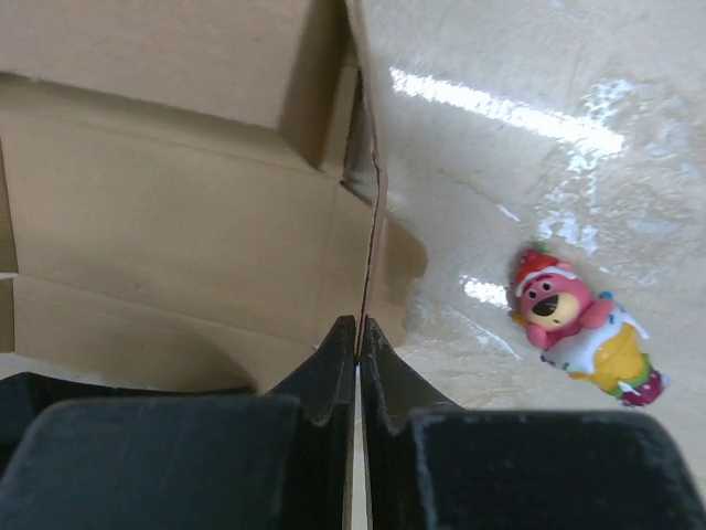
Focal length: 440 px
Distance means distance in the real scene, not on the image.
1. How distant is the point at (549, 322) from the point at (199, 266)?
17.1 centimeters.
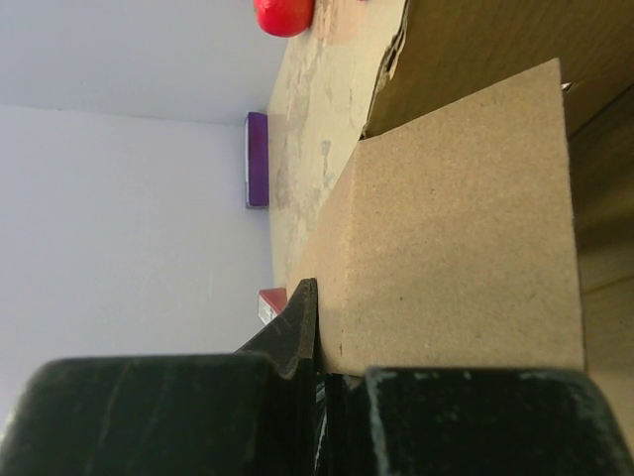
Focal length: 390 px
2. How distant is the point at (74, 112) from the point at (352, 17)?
63.3 centimeters.
